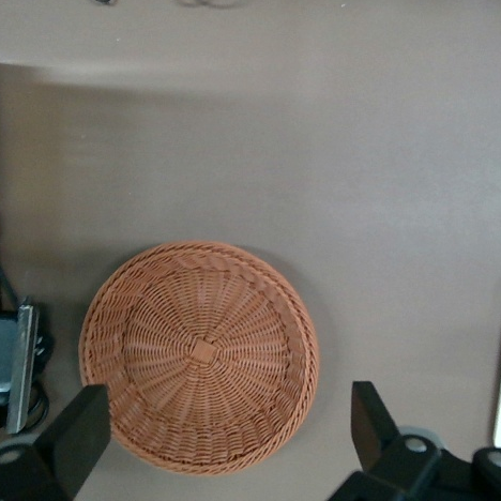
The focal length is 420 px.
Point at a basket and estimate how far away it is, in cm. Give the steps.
Pixel: (199, 339)
Opposite edges: (141, 252), (260, 459)
Span in the image = sqrt((260 - 141)^2 + (459 - 252)^2) = 239 px
Real span: about 29.1 cm
Depth = focal length * real span / span in the image = 420 * 29.1 / 239 = 51.1 cm
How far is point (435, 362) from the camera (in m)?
0.550
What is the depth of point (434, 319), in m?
0.545
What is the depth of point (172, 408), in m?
0.550
